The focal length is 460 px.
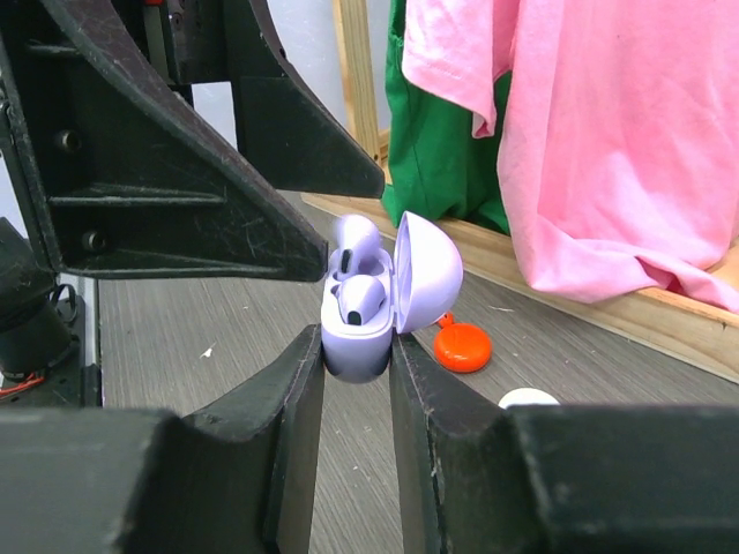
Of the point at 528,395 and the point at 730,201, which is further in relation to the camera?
the point at 730,201

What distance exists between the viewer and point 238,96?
21.4cm

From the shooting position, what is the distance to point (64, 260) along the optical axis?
0.133m

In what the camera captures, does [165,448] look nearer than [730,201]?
Yes

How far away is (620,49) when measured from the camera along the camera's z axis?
1.182 ft

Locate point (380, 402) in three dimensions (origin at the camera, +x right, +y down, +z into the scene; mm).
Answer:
(14, 99, 374)

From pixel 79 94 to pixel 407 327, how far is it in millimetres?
110

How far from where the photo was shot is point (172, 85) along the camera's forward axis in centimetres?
18.0

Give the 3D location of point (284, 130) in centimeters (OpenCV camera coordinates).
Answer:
(-3.8, -7.2, 21.7)

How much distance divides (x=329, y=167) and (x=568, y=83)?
0.253 meters

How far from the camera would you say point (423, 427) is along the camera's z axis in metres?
0.069

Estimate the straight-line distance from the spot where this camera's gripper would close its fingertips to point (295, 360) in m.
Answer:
0.042

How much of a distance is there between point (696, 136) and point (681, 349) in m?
0.187

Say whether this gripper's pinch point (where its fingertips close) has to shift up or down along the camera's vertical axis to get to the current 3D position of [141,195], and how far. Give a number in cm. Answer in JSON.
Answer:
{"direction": "up", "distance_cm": 4.3}

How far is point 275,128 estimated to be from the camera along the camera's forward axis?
217mm

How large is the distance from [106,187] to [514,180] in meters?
0.275

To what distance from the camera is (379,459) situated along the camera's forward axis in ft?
1.093

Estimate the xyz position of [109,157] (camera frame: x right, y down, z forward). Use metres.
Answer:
(-0.075, -0.037, 0.132)

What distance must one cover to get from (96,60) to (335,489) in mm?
292

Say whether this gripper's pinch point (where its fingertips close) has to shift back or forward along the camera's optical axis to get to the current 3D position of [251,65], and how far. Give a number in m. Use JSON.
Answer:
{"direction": "forward", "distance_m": 0.057}

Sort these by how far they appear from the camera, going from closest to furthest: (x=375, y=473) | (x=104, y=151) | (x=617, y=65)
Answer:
(x=104, y=151) < (x=375, y=473) < (x=617, y=65)

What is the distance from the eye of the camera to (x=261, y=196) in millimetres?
130

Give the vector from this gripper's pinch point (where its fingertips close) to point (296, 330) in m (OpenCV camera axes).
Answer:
(-0.065, 0.031, 0.306)

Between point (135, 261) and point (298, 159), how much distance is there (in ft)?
0.340

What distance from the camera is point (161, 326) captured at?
19.09 inches

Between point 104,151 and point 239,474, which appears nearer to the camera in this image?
point 239,474

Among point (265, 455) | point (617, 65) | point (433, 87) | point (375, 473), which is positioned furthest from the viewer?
point (617, 65)
